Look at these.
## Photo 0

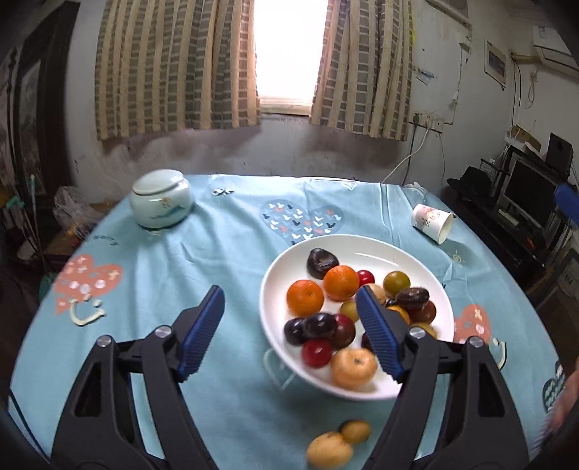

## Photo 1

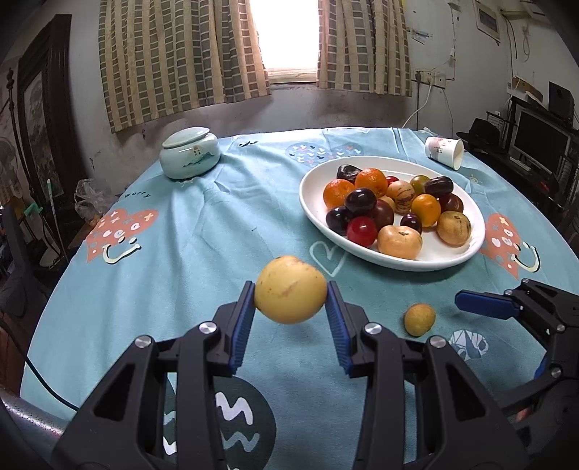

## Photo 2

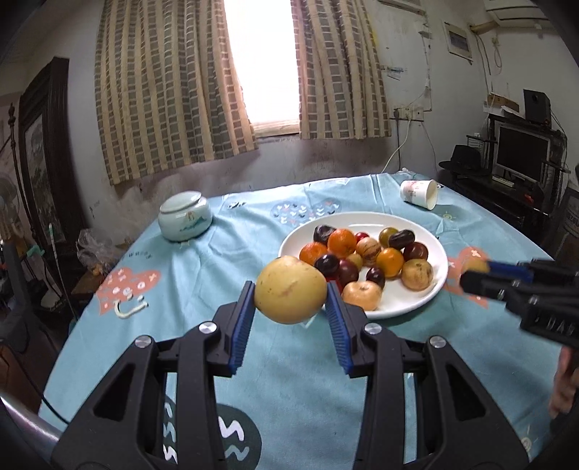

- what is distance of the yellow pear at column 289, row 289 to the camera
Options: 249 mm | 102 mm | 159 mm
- 102 mm
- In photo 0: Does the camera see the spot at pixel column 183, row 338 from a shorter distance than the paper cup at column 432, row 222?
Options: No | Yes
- Yes
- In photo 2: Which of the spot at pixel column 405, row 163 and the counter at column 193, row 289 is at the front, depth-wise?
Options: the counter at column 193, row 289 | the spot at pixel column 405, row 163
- the counter at column 193, row 289
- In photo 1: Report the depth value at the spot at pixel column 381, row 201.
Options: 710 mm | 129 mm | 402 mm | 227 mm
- 227 mm
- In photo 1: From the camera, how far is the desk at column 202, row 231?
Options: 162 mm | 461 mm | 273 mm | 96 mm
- 273 mm
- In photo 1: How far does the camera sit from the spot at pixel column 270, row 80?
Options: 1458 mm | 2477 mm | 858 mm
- 858 mm
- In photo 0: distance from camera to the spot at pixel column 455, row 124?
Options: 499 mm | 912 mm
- 912 mm
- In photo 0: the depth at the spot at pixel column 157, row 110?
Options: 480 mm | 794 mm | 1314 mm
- 794 mm
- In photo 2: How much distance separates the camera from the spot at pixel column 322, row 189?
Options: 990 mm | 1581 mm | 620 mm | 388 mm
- 620 mm
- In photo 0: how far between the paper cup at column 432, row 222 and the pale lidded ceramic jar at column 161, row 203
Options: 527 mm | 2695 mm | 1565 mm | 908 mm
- 527 mm
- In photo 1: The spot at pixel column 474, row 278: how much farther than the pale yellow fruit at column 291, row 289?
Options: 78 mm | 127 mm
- 78 mm
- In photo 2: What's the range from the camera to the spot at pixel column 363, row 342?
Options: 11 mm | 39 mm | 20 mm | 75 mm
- 75 mm
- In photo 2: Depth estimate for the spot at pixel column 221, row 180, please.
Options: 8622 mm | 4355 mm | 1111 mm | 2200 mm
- 1111 mm
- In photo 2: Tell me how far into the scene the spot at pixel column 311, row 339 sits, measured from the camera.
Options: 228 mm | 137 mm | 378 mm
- 228 mm
